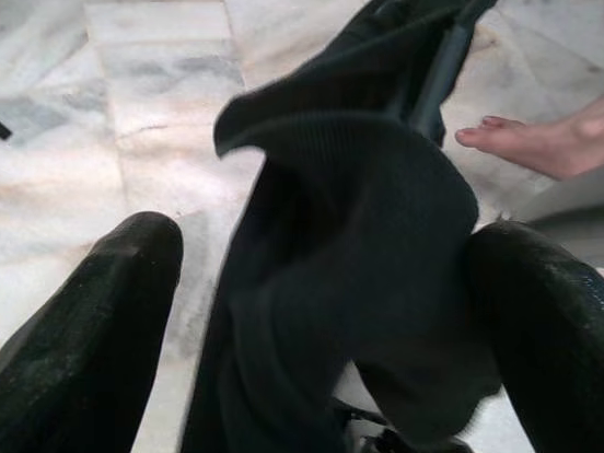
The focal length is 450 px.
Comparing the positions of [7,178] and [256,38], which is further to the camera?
[256,38]

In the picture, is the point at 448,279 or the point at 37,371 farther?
the point at 448,279

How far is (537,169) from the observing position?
2.422 feet

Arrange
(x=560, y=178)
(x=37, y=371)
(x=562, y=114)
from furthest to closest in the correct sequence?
(x=562, y=114) → (x=560, y=178) → (x=37, y=371)

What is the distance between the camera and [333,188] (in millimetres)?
94

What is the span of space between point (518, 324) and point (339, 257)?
0.03 meters

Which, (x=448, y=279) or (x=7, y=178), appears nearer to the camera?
(x=448, y=279)

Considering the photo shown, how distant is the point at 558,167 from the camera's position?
0.71 metres

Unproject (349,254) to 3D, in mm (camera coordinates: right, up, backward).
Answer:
(9, -5, -83)

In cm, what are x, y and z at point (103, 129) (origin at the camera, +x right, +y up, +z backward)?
(-37.5, 18.3, -82.9)

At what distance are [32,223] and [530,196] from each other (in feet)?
2.93

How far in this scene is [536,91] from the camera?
37.29 inches

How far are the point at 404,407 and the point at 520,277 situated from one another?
0.178 feet

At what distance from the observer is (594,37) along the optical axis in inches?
40.14

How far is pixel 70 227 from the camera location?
2.481 feet

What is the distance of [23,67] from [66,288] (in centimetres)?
100.8

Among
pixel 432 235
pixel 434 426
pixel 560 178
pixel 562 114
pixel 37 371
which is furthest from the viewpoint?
pixel 562 114

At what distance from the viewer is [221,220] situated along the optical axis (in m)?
0.78

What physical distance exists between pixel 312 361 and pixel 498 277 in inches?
1.52

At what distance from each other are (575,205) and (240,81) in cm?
71.0

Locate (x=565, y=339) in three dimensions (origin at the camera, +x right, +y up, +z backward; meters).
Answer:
(0.038, -0.016, -0.066)

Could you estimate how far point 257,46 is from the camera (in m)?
0.93

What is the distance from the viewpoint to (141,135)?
831 mm
